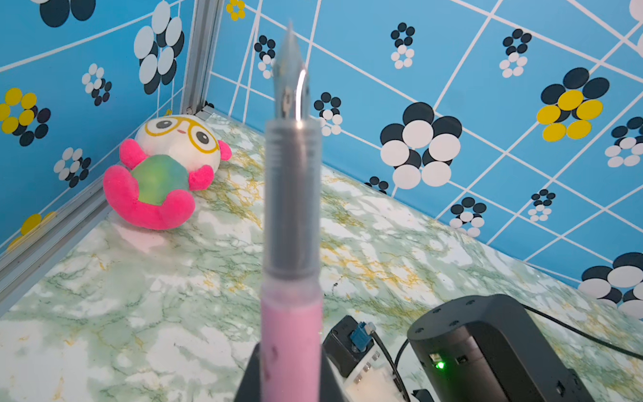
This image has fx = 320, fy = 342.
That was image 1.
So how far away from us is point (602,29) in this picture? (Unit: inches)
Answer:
approximately 19.8 inches
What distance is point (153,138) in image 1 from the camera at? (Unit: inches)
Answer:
approximately 16.6 inches
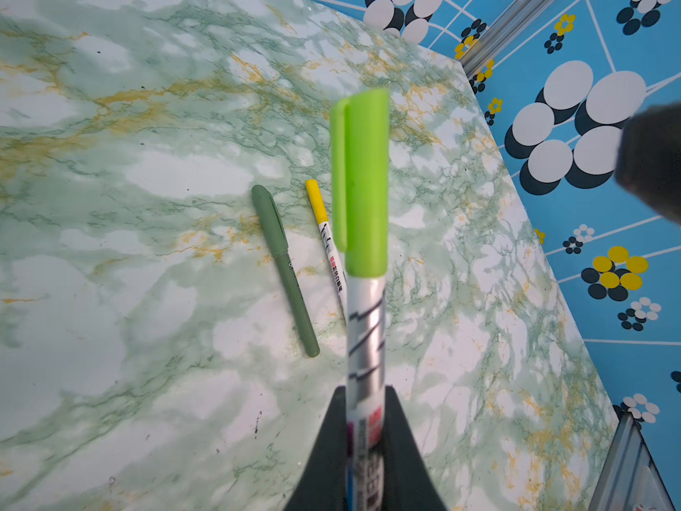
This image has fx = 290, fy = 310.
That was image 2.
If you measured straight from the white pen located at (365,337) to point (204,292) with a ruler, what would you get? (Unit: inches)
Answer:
approximately 6.8 inches
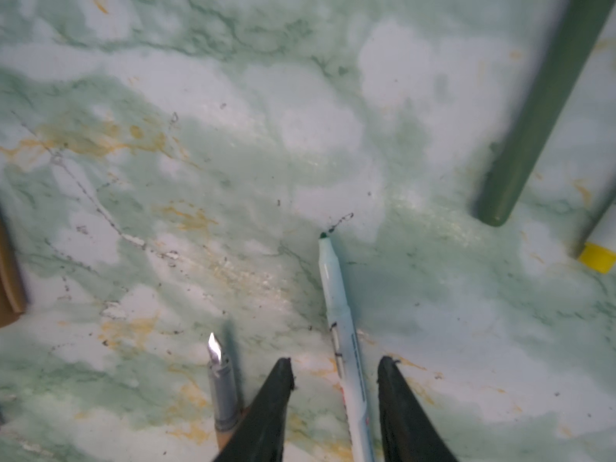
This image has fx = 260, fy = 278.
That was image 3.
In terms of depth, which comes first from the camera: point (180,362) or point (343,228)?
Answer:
point (343,228)
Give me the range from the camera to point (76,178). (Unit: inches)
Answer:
approximately 4.6 inches
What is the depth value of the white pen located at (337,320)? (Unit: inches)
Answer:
approximately 4.1 inches
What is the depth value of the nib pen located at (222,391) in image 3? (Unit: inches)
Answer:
approximately 4.7 inches
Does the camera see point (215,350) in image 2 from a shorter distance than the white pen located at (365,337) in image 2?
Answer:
nope
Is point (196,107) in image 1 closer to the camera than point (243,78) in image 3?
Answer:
nope
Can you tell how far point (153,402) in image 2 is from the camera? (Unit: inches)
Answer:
approximately 7.2 inches
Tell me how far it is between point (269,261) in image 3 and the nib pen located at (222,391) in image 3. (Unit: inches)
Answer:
approximately 2.3 inches
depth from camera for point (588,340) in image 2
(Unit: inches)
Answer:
approximately 20.6 inches
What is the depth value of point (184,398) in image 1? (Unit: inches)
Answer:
approximately 12.3 inches
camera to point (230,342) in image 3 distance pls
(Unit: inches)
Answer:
approximately 4.9 inches
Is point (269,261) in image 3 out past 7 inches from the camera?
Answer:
nope
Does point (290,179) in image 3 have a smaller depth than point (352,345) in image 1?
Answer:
yep
